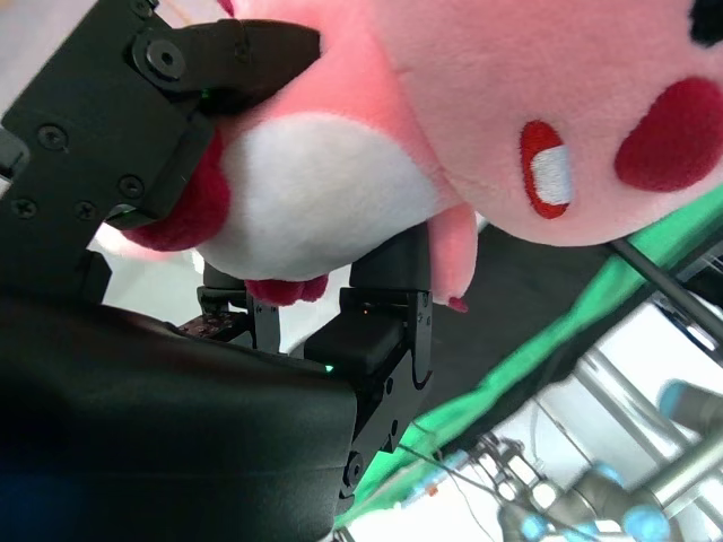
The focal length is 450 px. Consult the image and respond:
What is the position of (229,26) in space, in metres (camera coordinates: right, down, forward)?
(-0.023, -0.043, 0.076)

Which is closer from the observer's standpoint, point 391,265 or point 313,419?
point 313,419

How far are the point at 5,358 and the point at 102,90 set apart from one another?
0.128 feet

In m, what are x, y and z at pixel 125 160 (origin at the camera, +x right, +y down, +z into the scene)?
(-0.036, -0.017, 0.067)

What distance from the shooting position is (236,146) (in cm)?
8.4

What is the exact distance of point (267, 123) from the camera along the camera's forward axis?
0.271ft

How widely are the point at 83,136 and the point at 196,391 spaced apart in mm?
40

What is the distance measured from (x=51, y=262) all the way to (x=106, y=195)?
0.01 meters

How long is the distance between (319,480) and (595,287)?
2.353 feet

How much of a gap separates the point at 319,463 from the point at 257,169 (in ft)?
0.18

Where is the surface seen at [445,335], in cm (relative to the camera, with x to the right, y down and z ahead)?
(15.9, 12.1, 87.6)

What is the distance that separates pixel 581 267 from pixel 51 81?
764 millimetres

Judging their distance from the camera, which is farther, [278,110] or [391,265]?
[391,265]

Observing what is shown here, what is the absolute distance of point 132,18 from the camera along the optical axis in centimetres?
6.6

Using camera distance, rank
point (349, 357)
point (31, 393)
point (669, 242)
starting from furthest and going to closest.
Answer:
1. point (669, 242)
2. point (349, 357)
3. point (31, 393)

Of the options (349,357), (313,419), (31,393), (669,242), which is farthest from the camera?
(669,242)

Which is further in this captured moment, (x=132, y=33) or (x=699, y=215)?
(x=699, y=215)

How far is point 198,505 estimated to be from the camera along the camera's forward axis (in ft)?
0.21

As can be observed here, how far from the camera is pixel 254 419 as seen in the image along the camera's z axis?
0.07 metres

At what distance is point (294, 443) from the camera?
74 mm

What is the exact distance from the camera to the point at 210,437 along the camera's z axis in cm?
6.3

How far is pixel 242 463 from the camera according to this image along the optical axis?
0.07 meters

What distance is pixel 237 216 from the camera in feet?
0.29
